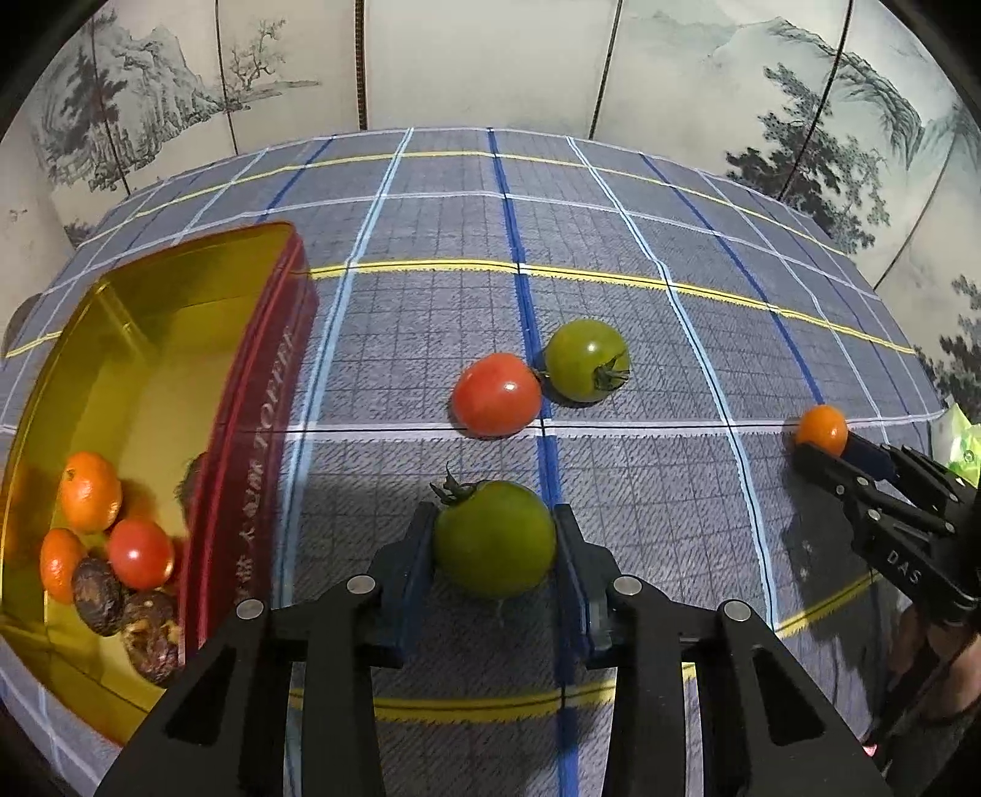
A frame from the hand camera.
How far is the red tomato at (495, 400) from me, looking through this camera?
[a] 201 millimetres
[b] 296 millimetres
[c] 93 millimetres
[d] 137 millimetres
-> [d] 137 millimetres
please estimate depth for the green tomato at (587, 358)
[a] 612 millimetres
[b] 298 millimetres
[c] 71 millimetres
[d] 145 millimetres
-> [d] 145 millimetres
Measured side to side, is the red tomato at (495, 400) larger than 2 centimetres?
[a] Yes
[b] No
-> [a] Yes
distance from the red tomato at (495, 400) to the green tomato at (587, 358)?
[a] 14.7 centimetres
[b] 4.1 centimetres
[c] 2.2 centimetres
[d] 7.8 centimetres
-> [b] 4.1 centimetres
